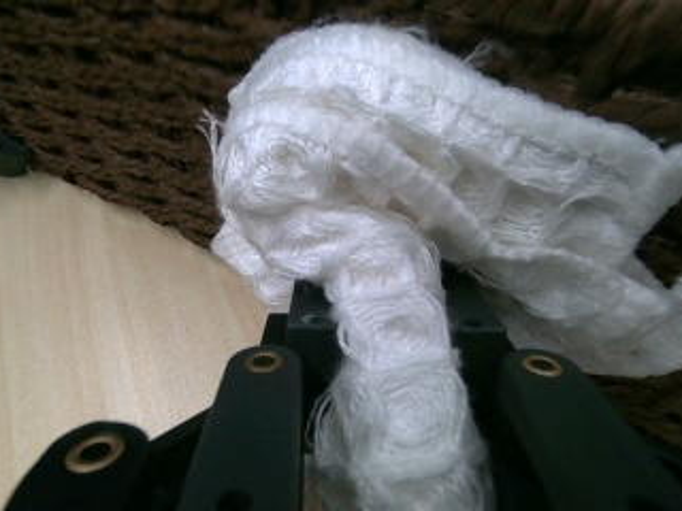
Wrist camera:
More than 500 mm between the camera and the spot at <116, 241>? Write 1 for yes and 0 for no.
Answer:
0
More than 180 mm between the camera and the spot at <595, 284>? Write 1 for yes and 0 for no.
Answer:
0
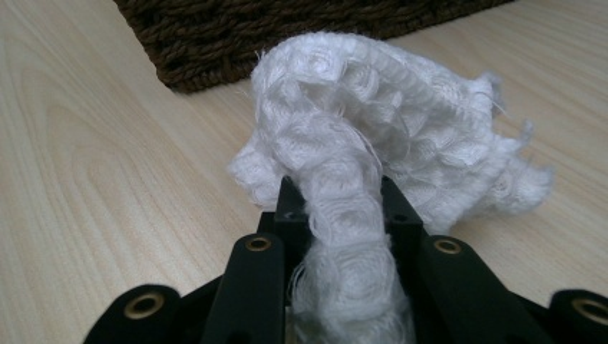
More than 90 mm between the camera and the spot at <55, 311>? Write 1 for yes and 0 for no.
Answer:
1
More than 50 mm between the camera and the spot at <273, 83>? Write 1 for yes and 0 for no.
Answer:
1
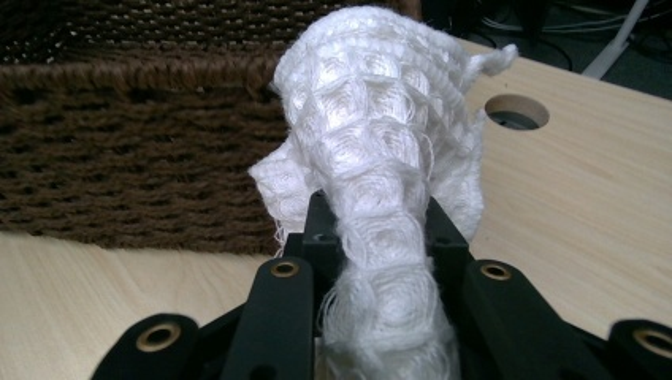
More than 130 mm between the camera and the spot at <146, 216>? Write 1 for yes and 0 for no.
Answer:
1
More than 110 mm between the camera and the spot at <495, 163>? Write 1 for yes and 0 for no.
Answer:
1
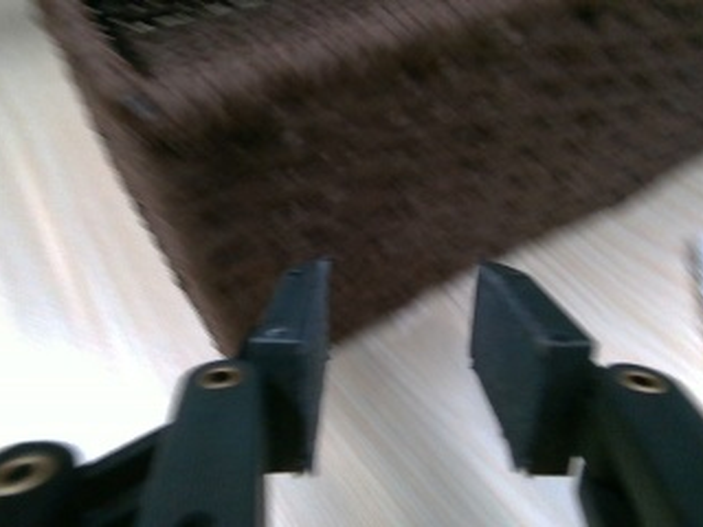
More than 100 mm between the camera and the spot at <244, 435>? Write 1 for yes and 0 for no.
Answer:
0
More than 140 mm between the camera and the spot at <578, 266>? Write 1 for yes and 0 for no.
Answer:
1
